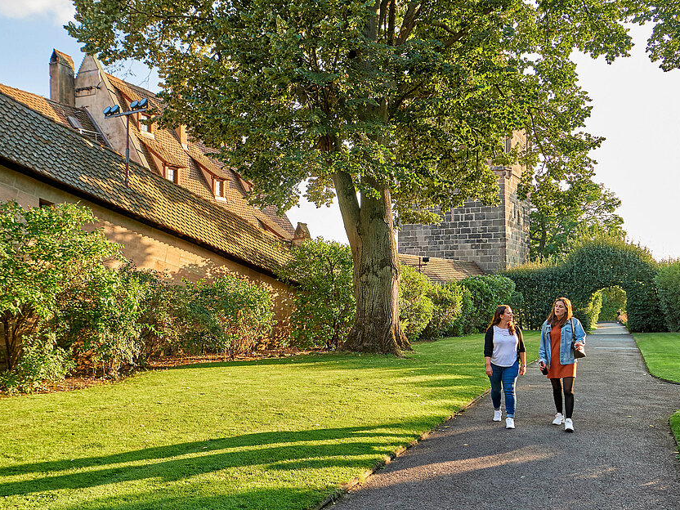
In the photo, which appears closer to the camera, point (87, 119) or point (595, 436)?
point (595, 436)

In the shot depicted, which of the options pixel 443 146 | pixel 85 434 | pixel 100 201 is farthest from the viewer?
pixel 443 146

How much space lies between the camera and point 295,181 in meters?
15.2

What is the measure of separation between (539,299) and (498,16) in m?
20.4

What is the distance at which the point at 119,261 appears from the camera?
14.3 meters

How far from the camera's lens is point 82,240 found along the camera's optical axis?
1077 centimetres

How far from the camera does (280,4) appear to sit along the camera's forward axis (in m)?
13.8

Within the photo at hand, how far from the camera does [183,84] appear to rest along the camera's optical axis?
17.3m

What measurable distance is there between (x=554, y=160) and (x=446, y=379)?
32.0ft

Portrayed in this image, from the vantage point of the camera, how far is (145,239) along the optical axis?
16.2m

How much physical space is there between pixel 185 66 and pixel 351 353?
32.7ft

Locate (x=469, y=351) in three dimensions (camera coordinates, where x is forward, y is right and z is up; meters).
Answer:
(18.31, 4.05, -3.03)

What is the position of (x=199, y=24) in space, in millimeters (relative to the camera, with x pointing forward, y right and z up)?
(16225, -3881, 6394)

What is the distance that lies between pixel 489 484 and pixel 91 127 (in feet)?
77.3

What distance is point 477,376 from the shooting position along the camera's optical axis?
1275cm

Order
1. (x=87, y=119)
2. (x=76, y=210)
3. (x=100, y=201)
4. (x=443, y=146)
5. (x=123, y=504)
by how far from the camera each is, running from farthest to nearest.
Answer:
(x=87, y=119) > (x=443, y=146) > (x=100, y=201) > (x=76, y=210) > (x=123, y=504)

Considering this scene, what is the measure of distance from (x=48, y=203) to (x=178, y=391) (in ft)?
21.8

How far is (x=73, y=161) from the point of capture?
15292 mm

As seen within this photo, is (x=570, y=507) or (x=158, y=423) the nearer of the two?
(x=570, y=507)

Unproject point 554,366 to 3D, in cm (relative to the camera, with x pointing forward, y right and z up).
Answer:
(796, 292, -152)

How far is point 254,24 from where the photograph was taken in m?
13.9

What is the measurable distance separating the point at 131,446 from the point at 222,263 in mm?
12103
